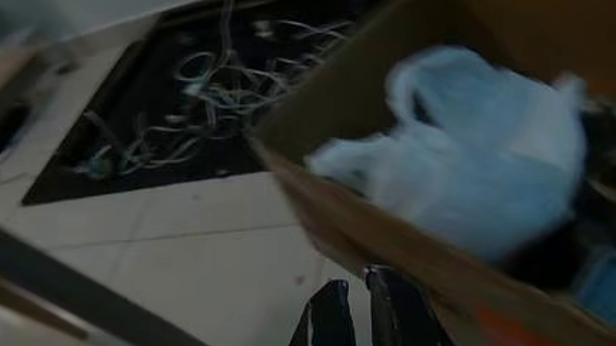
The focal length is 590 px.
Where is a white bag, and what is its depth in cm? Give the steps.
Pixel: (483, 173)
Opposite edges: (389, 98), (574, 191)
Size in pixels = sqrt((574 - 389)^2 + (191 - 98)^2) = 207 px
Physical size ≈ 17.5 cm
Depth = focal length * physical size / size in pixels = 590 * 17.5 / 207 = 49.9 cm
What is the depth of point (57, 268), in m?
0.721
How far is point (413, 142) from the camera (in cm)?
50.1
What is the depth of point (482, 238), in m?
0.454
